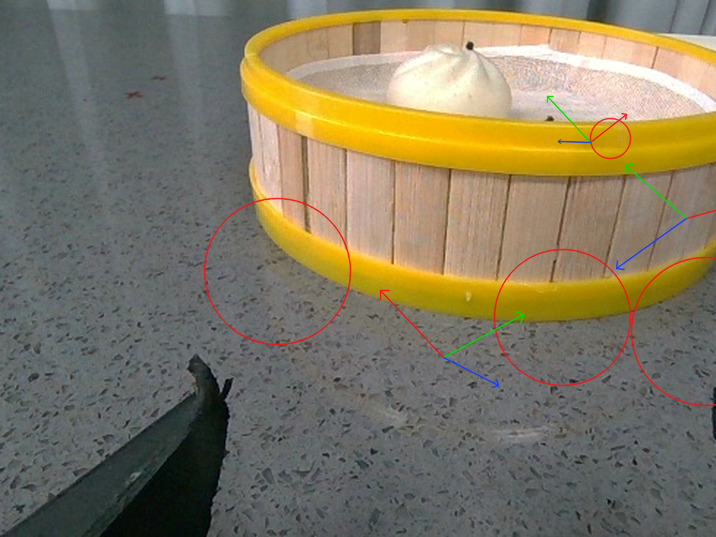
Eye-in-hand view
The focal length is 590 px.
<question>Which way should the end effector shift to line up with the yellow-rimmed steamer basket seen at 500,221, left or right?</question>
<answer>right</answer>
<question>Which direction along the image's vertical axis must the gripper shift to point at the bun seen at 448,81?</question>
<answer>up</answer>
